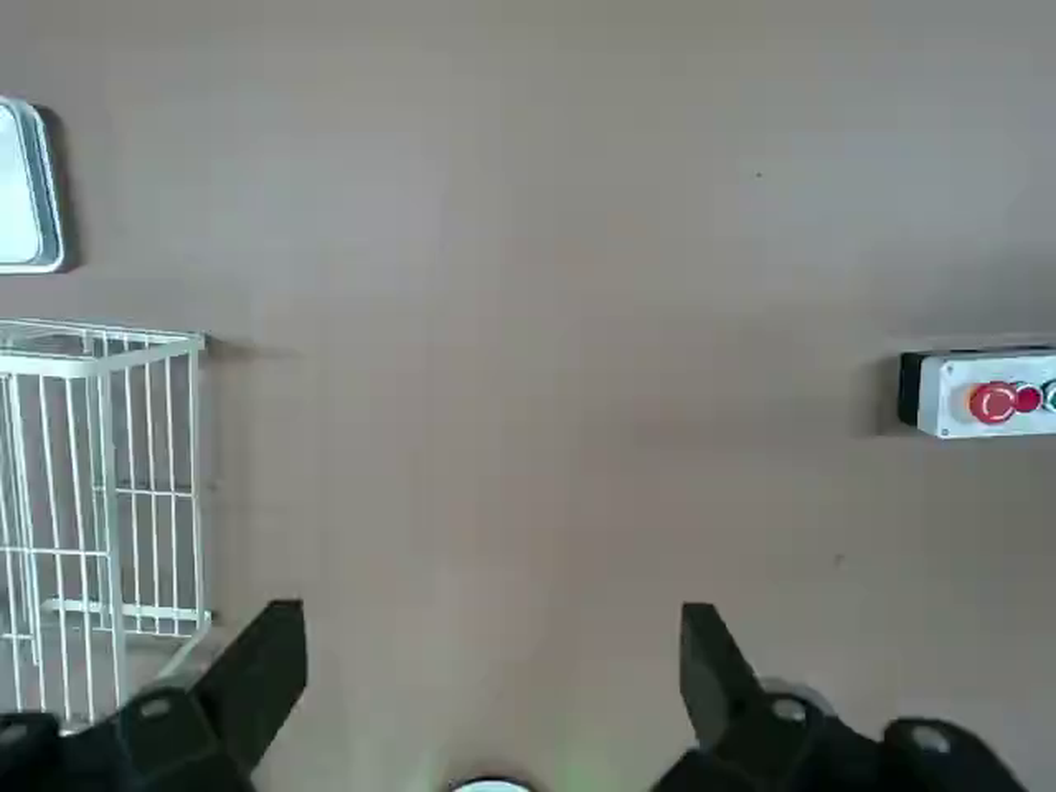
How wide does the hand have to open to take the large red button at (x=992, y=403)? -> roughly 38 mm
